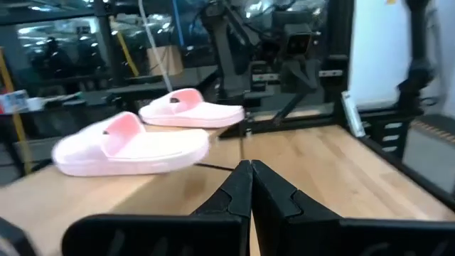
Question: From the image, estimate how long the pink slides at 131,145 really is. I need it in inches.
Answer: 9.3 in

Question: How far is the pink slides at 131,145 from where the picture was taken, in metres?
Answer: 0.333 m

